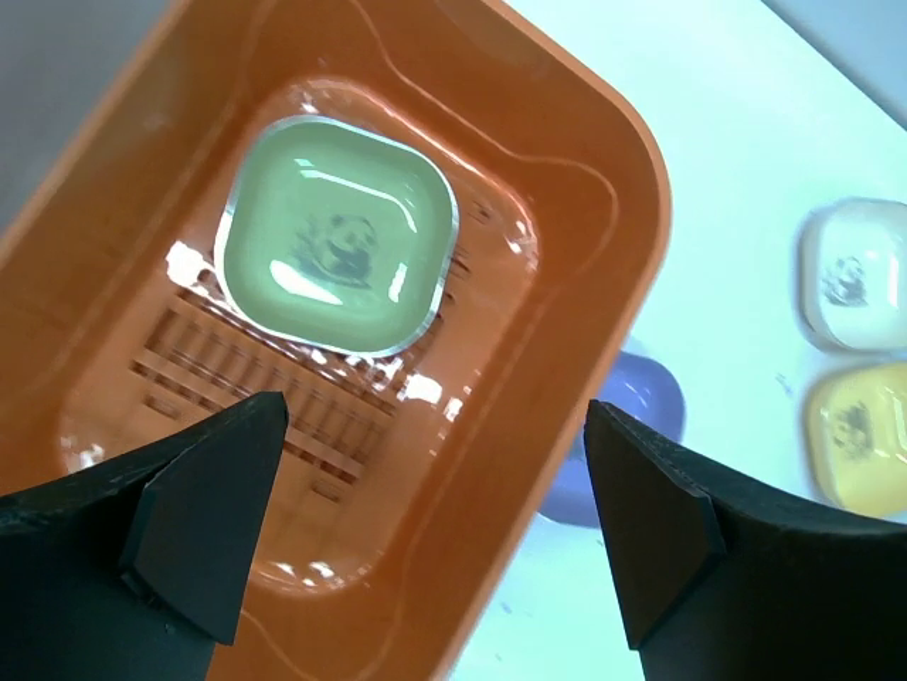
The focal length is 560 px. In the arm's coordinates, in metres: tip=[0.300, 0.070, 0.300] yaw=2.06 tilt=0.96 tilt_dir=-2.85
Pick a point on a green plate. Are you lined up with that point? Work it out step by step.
Green plate: at (340, 234)
Spot straight below the gripper: (344, 386)
Error right in the picture ≈ -0.008 m
Error up in the picture ≈ 0.105 m
Picture right, in the arm's axes = (cos(yaw), sin(yaw)) = (cos(2.06), sin(2.06)) = (-0.470, 0.883)
Picture up, in the arm's axes = (-sin(yaw), cos(yaw)) = (-0.883, -0.470)
Move = error right * picture right + error up * picture up = -0.008 * (-0.470, 0.883) + 0.105 * (-0.883, -0.470) = (-0.089, -0.056) m
Target = tip + move = (0.300, 0.070) + (-0.089, -0.056) = (0.211, 0.014) m
Length of the move = sqrt((-0.089)^2 + (-0.056)^2) = 0.105 m
Lined up (within 0.02 m)? 0.105 >= 0.02, so no
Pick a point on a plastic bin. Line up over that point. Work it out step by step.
Plastic bin: at (603, 240)
Spot straight below the gripper: (344, 386)
Error right in the picture ≈ 0.153 m
Error up in the picture ≈ 0.096 m
Picture right, in the arm's axes = (cos(yaw), sin(yaw)) = (cos(2.06), sin(2.06)) = (-0.470, 0.883)
Picture up, in the arm's axes = (-sin(yaw), cos(yaw)) = (-0.883, -0.470)
Move = error right * picture right + error up * picture up = 0.153 * (-0.470, 0.883) + 0.096 * (-0.883, -0.470) = (-0.157, 0.090) m
Target = tip + move = (0.300, 0.070) + (-0.157, 0.090) = (0.143, 0.160) m
Length of the move = sqrt((-0.157)^2 + 0.090^2) = 0.181 m
Lined up before the move (within 0.02 m)? 0.181 >= 0.02, so no
